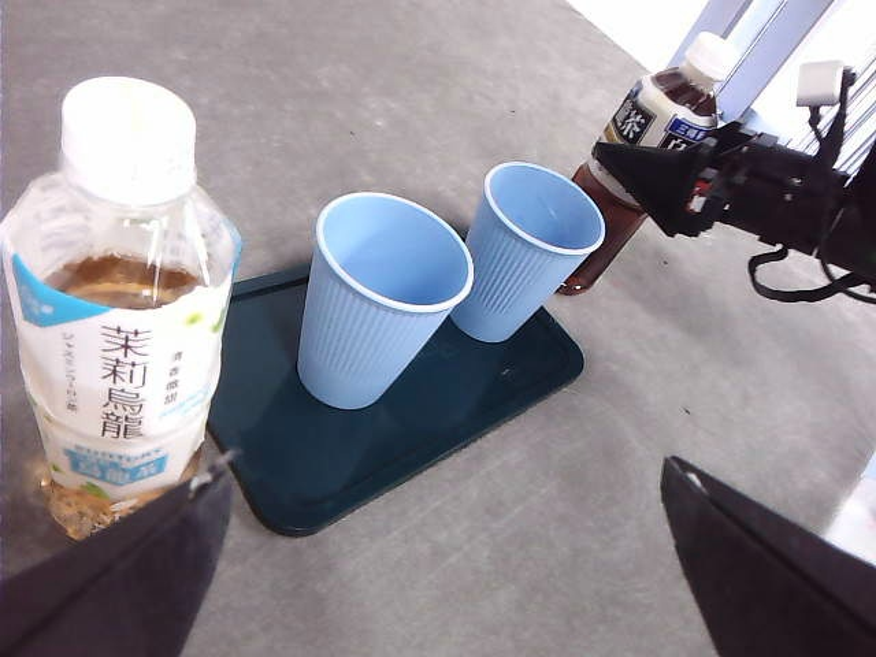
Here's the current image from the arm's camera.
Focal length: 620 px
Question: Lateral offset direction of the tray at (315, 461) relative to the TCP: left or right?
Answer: Left

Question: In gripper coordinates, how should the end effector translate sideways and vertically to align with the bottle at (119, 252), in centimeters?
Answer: Left: 9.0 centimeters; up: 3.1 centimeters

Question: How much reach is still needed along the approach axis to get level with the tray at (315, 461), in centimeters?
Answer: 19.3 centimeters

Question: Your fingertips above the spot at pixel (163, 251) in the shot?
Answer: No

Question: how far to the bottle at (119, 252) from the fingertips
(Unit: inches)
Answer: 4.5 inches

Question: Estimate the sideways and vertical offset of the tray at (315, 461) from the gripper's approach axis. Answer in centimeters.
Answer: Left: 7.5 centimeters; down: 11.9 centimeters

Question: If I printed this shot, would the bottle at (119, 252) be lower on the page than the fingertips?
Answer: No

